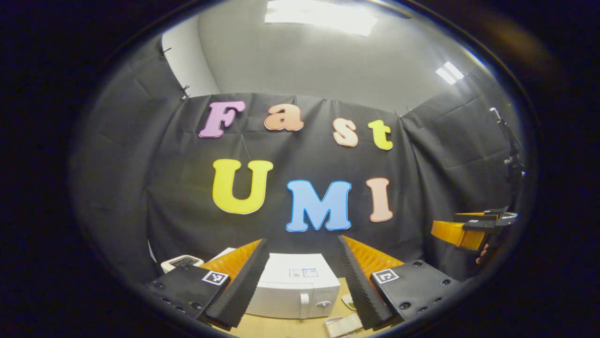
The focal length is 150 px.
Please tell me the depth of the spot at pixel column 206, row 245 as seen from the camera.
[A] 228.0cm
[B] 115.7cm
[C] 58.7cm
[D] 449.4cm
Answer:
[C] 58.7cm
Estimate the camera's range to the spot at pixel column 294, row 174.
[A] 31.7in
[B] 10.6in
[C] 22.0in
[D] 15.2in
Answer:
[A] 31.7in
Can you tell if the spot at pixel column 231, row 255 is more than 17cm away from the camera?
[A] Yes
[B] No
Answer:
[B] No
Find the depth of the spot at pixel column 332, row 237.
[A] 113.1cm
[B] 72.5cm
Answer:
[B] 72.5cm
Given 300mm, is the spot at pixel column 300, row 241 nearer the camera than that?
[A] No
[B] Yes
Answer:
[A] No
